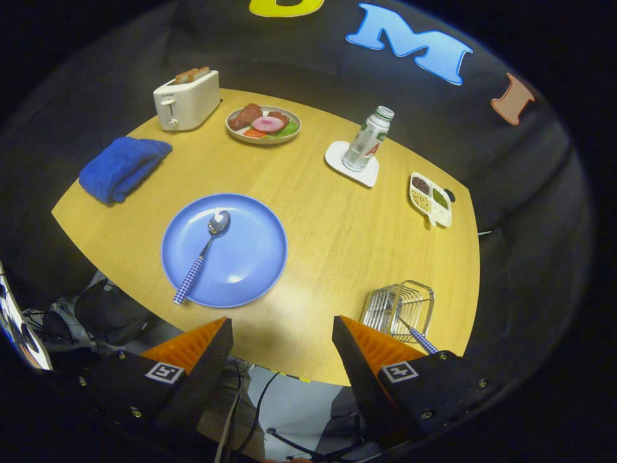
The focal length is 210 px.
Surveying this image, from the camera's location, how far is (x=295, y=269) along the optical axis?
0.333 m

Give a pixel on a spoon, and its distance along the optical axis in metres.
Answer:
(202, 255), 0.289 metres

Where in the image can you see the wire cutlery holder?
(398, 308)

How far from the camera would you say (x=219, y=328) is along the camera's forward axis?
11.7cm

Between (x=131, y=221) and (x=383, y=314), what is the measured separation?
47.1cm

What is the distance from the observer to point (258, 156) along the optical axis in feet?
1.427

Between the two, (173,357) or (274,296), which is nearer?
(173,357)

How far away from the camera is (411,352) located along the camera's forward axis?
0.288 feet

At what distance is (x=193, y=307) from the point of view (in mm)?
261

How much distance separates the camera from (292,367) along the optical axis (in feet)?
0.842

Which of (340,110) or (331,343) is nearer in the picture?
(331,343)

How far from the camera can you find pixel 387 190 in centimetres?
48.2

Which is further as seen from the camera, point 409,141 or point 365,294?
point 409,141

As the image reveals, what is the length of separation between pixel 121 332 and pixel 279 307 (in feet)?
1.770

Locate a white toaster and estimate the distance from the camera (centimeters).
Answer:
(186, 99), 33.2 centimeters

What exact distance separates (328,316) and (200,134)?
1.808 feet

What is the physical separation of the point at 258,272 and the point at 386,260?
9.46 inches

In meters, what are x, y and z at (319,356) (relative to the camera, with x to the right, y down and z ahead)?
(0.023, 0.222, 0.274)

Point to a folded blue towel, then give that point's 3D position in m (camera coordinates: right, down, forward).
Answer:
(124, 166), at (-0.347, -0.151, 0.271)

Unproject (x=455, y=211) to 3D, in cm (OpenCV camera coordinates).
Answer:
(45.4, -7.3, 53.2)

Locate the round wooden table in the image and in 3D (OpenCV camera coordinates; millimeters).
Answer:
[333,231], at (46, 0, 384)

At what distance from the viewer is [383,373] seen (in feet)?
0.223

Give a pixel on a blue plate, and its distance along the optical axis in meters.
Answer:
[243,257], 0.317 meters
